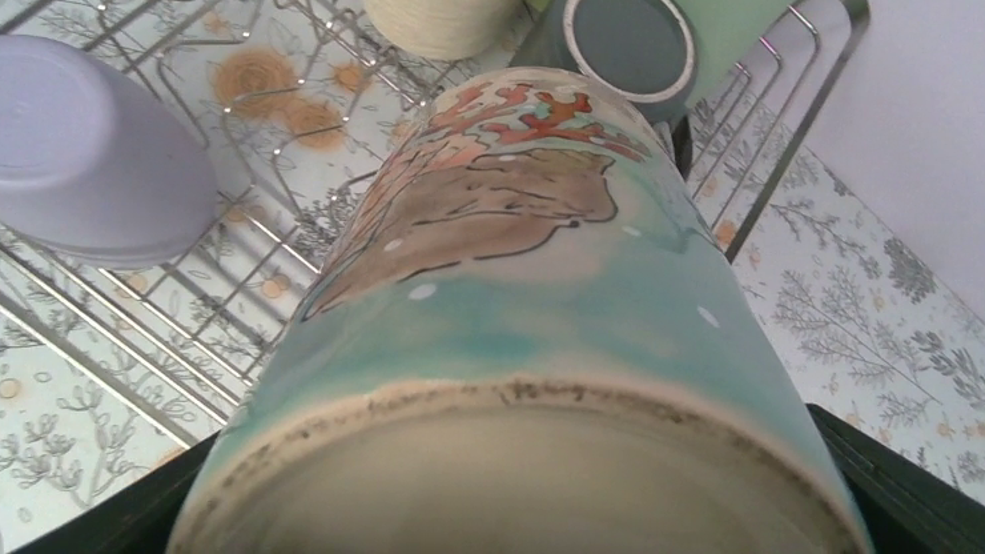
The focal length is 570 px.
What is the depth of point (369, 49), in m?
0.359
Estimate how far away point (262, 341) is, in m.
0.307
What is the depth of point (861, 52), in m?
0.368
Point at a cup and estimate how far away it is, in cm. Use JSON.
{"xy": [77, 160], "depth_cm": 18.1}
